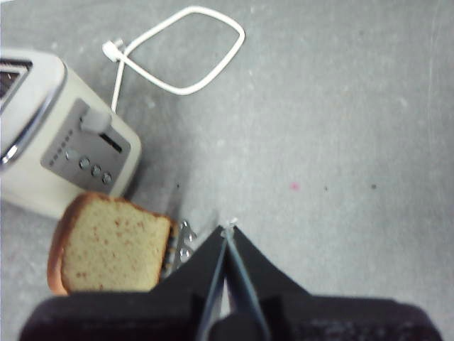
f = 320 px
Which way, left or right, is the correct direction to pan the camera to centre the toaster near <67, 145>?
left
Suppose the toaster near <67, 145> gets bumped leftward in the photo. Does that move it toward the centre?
no
